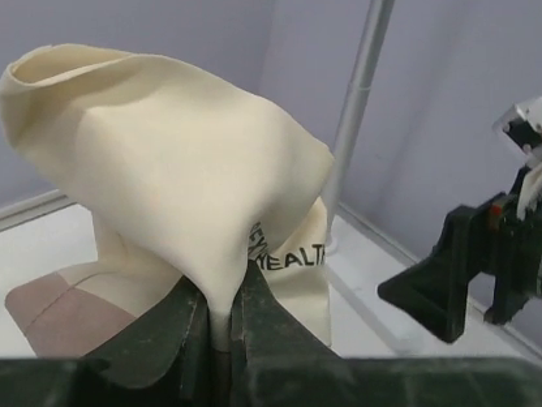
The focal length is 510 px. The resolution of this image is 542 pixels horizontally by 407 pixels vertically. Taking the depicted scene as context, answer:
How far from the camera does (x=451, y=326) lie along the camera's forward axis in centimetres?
37.1

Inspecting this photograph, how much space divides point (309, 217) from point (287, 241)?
0.012 meters

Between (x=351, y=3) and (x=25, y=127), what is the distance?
0.677m

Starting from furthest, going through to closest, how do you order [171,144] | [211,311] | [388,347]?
[388,347] → [171,144] → [211,311]

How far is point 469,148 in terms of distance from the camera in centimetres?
67.9

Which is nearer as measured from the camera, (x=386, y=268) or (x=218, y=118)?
(x=218, y=118)

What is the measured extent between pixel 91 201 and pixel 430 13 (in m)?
0.627

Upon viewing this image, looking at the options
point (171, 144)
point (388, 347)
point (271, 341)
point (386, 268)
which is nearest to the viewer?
point (271, 341)

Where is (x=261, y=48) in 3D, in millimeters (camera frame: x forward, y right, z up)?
(869, -17, 262)

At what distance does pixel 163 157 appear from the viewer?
127mm

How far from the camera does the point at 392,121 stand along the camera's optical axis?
2.452 feet

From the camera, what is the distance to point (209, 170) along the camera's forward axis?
128 millimetres

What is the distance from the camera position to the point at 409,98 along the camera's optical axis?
716 millimetres

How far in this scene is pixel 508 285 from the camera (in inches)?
14.29

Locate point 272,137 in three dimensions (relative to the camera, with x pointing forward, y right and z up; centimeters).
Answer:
(14.0, 0.0, 1.8)

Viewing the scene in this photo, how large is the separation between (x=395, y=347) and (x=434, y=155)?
0.908 feet

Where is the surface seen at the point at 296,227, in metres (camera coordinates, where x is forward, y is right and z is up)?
(0.152, 0.007, -0.007)

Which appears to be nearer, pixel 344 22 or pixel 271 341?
pixel 271 341

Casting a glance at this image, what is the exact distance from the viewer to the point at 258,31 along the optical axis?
841 millimetres

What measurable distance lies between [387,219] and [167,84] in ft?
2.337

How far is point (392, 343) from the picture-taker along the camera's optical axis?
1.962 ft

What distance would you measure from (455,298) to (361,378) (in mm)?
358

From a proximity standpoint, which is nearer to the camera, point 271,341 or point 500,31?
point 271,341
